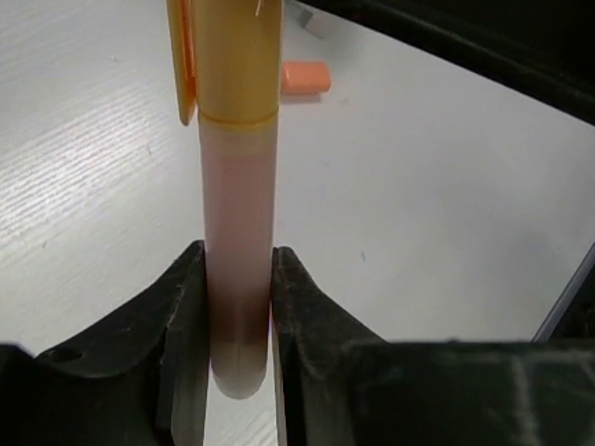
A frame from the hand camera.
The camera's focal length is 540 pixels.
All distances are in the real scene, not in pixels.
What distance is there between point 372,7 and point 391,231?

Approximately 13.4 in.

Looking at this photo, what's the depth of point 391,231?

Its depth is about 16.0 in.

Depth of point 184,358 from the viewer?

That's 2.9 in.

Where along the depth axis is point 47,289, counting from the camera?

Its depth is about 11.2 in.

